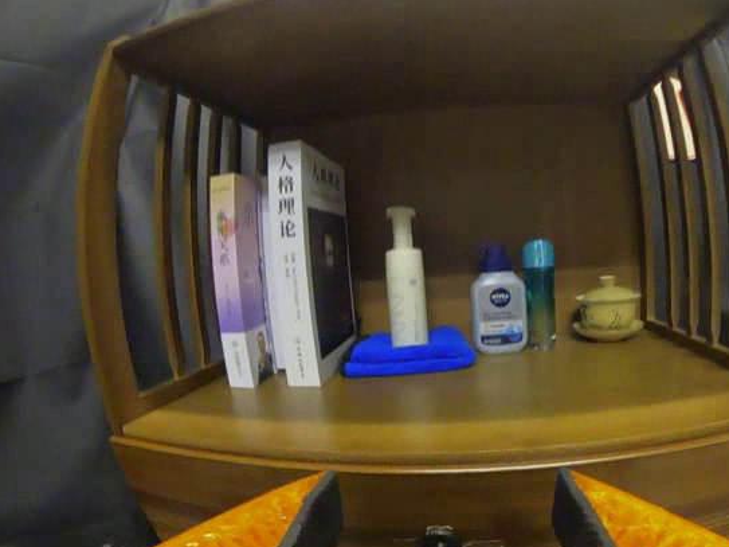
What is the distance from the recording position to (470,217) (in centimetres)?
60.4

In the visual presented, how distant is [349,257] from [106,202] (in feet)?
1.10

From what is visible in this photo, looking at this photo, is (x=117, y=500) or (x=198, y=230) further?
(x=117, y=500)

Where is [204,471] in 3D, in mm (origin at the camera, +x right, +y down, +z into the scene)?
(-126, 160, 279)

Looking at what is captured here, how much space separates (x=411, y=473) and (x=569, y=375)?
0.21 m

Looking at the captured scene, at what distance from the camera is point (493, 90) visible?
536 mm

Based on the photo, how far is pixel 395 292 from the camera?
518 millimetres

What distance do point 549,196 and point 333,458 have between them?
1.630 feet

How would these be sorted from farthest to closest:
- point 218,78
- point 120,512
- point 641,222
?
1. point 120,512
2. point 641,222
3. point 218,78

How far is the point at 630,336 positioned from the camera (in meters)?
0.48

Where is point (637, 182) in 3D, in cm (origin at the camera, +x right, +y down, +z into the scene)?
(38.0, -16.0, 53.1)

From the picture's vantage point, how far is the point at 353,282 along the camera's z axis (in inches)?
24.86

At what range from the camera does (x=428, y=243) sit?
61.6 cm

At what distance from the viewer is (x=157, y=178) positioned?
1.382 feet

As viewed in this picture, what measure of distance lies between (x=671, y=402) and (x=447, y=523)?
0.20 m

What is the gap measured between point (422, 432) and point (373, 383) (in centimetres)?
13.1

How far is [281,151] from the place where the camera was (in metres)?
0.44

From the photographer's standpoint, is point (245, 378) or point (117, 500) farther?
point (117, 500)

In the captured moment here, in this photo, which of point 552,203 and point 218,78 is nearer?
point 218,78

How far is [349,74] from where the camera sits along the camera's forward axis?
47.7 centimetres

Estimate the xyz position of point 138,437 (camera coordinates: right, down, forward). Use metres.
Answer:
(-0.197, 0.147, 0.309)

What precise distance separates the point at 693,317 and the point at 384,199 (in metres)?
0.45

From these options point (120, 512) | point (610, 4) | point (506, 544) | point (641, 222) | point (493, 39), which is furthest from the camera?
point (120, 512)
